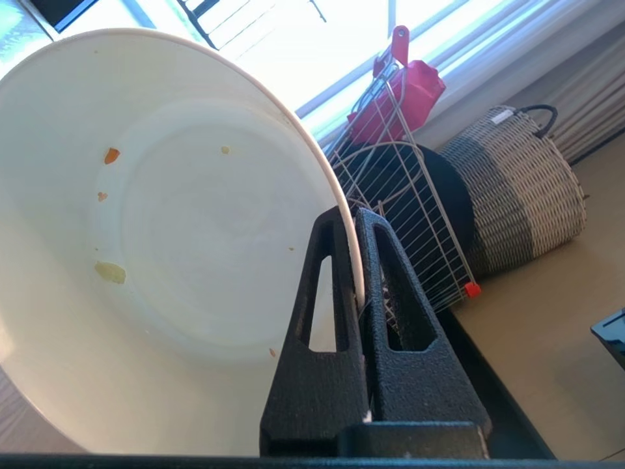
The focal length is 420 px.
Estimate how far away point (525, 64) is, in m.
1.15
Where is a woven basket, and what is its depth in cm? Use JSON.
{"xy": [506, 158], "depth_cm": 103.9}
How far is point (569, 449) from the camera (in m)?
0.76
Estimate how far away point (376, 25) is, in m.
1.53
